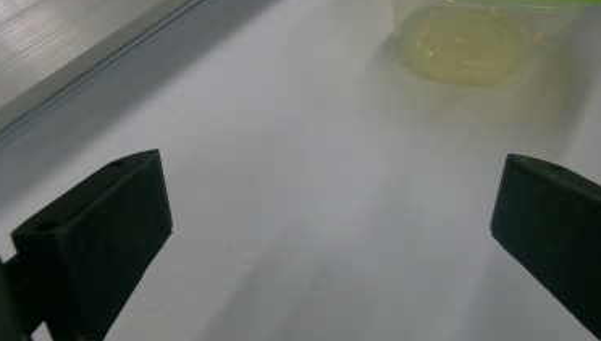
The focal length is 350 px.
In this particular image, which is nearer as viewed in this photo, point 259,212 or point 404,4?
point 259,212

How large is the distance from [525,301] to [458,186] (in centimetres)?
5.1

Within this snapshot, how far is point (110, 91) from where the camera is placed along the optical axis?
7.70 inches

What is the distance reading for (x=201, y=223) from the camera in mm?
149

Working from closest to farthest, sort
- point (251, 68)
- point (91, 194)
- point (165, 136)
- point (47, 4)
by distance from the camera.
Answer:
point (91, 194) → point (165, 136) → point (251, 68) → point (47, 4)

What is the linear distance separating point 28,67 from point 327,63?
6.33 inches

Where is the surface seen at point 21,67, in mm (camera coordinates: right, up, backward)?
(-149, 55, -190)

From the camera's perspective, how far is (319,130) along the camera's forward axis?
173 millimetres

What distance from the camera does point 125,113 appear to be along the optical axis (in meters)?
0.19

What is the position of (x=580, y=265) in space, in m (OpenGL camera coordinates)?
(0.056, -0.019, -0.068)

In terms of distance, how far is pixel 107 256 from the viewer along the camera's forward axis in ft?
0.23

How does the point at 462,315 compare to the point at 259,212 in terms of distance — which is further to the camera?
the point at 259,212

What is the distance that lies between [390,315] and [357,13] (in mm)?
180

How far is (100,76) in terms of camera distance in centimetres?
20.2

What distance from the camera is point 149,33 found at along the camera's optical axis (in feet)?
0.71

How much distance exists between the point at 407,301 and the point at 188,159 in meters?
0.12

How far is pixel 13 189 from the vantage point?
16.4cm
